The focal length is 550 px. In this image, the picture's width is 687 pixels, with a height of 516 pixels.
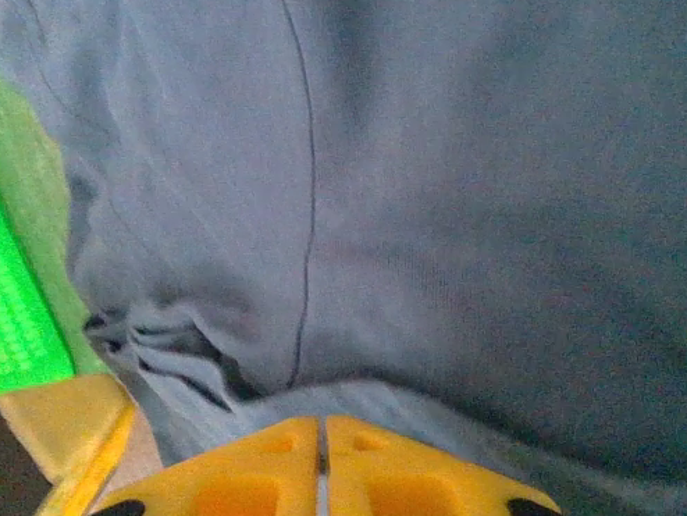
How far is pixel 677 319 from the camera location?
8.4cm

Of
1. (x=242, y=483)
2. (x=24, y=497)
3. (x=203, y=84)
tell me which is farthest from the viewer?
(x=24, y=497)

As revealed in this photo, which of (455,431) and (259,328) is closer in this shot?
(455,431)

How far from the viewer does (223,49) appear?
0.128 meters

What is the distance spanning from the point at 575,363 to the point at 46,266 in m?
0.365

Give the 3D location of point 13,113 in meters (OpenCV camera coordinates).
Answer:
(-0.189, -0.083, 0.299)

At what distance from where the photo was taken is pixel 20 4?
19.7cm

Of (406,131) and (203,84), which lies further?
(203,84)

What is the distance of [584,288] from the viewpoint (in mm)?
92

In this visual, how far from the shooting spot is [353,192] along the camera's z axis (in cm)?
11.7

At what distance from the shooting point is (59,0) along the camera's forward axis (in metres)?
0.178

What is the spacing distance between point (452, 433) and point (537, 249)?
4.1 cm

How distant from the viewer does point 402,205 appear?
110 mm

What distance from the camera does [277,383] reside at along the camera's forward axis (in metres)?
0.151

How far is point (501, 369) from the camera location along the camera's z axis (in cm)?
10.4

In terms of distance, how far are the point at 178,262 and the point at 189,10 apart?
78 millimetres

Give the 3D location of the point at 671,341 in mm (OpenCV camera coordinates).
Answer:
(51, 13, 86)

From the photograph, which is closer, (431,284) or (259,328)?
(431,284)

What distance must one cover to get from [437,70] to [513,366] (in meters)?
0.056

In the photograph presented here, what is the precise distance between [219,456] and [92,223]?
0.543 feet

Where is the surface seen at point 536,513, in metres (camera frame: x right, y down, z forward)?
(0.022, 0.029, 0.063)

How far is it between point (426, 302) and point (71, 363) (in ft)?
1.214

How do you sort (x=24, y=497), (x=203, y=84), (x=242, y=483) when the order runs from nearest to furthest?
1. (x=242, y=483)
2. (x=203, y=84)
3. (x=24, y=497)
